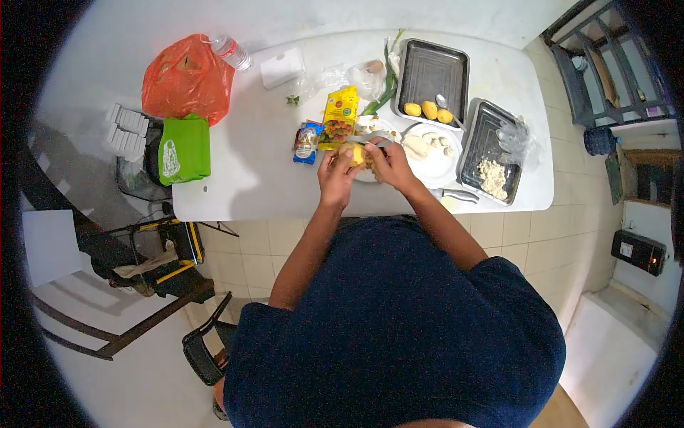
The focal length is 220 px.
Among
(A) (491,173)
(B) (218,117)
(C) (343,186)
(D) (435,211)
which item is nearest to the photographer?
(D) (435,211)

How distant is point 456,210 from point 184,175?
1.05 metres

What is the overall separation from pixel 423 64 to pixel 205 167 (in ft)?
3.13

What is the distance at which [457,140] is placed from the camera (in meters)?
0.67

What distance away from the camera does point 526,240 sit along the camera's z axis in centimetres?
134.5

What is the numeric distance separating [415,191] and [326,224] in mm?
199

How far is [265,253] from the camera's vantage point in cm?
156.7

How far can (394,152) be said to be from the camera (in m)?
0.42

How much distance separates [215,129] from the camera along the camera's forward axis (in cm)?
73.5

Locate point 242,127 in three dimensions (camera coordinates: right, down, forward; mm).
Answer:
(-455, -348, 760)

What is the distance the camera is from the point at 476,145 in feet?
2.23

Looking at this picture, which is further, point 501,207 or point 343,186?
point 501,207

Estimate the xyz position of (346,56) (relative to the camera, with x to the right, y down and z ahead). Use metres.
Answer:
(-0.030, -0.588, 0.670)

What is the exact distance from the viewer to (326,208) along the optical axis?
46.9 centimetres

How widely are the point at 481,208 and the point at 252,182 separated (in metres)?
0.90

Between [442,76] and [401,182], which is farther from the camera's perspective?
[442,76]

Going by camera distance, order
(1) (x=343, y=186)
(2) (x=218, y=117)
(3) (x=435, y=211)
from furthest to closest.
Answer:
(2) (x=218, y=117), (1) (x=343, y=186), (3) (x=435, y=211)

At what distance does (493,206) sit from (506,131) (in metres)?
0.30

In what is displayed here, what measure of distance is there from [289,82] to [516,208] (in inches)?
38.37

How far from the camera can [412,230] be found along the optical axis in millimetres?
438

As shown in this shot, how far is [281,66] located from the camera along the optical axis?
25.49 inches

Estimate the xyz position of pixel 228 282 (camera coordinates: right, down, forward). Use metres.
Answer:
(-1.118, 0.610, 1.635)

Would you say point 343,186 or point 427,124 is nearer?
point 343,186
